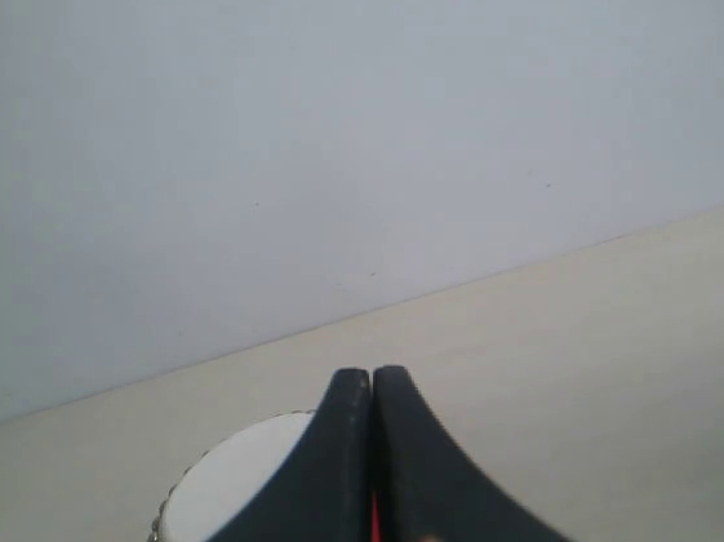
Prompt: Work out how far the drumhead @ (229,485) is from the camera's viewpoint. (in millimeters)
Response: 333 mm

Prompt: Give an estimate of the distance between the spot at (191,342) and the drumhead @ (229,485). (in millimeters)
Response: 404 mm

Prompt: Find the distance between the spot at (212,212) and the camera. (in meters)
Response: 0.649 m

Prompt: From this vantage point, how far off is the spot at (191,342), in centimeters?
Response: 71.7 cm

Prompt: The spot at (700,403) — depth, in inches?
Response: 16.9 in

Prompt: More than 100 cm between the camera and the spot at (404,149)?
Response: No

